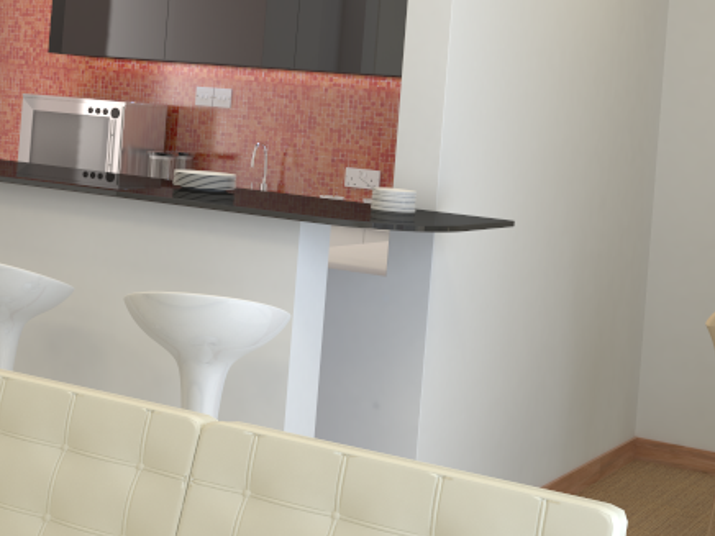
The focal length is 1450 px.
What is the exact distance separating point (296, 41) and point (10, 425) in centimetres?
467

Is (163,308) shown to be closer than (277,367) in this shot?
Yes

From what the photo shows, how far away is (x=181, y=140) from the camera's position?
8.11 m

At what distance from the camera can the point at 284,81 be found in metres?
7.78

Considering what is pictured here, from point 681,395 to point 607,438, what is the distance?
1.65ft

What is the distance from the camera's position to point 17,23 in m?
8.60

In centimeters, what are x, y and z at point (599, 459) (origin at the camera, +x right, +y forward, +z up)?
(103, 655, -81)

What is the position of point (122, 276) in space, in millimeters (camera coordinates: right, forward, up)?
(-736, 4535, -28)

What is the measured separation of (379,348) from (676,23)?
280cm

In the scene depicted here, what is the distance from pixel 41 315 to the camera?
4688mm

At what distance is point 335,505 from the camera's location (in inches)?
103

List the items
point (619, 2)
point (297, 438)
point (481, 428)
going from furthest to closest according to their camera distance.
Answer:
point (619, 2)
point (481, 428)
point (297, 438)

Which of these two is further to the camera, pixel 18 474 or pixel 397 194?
pixel 397 194

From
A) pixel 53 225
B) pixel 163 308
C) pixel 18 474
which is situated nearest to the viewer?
pixel 18 474

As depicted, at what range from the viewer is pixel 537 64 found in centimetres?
539

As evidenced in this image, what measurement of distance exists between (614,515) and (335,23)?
511 cm

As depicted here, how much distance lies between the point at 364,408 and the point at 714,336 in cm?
125

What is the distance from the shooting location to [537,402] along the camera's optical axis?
579 cm

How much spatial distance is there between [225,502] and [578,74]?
3515 millimetres

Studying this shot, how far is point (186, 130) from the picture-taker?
26.6 ft

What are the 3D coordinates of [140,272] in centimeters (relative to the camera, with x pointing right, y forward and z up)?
(-67, 450, -2)

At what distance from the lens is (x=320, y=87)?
7688mm
